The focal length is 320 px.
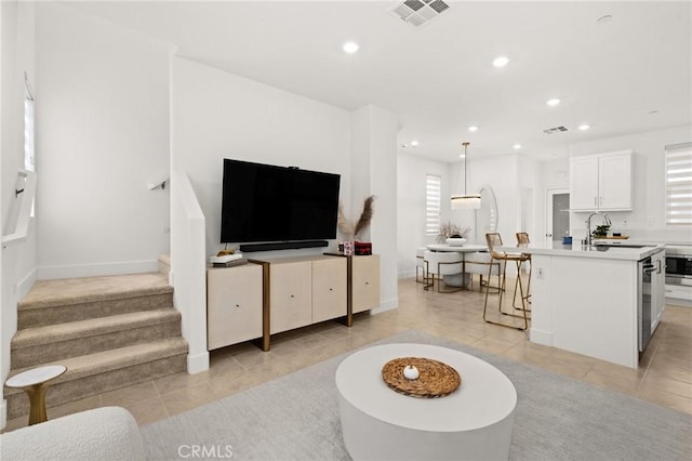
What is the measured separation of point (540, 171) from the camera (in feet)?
27.4

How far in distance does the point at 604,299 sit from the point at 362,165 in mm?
3076

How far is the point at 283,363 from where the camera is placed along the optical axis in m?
2.91

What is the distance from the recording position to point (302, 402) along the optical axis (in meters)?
2.24

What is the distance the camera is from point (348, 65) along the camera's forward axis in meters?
3.33

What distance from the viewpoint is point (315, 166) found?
4.29 metres

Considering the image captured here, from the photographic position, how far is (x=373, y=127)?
14.7 ft

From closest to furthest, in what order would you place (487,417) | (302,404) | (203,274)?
(487,417), (302,404), (203,274)

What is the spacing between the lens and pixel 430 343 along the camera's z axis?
130 inches

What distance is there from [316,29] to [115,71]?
2834mm

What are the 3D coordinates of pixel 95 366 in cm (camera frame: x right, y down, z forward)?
(-183, 99, 234)

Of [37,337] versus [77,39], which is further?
[77,39]

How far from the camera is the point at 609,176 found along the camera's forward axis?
19.0 feet

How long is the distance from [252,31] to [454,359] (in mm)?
3041

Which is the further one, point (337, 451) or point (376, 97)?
point (376, 97)

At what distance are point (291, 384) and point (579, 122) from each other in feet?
18.7

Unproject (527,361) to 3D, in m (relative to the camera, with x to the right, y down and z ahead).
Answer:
(1.64, 1.19, 2.89)

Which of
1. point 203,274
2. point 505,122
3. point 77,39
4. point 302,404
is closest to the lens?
point 302,404

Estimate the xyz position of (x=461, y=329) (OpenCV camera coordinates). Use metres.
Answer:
(1.36, 1.17, 3.78)

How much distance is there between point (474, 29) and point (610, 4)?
37.4 inches

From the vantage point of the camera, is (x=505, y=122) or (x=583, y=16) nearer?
(x=583, y=16)

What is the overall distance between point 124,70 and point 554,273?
541 centimetres

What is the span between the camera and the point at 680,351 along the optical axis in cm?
316
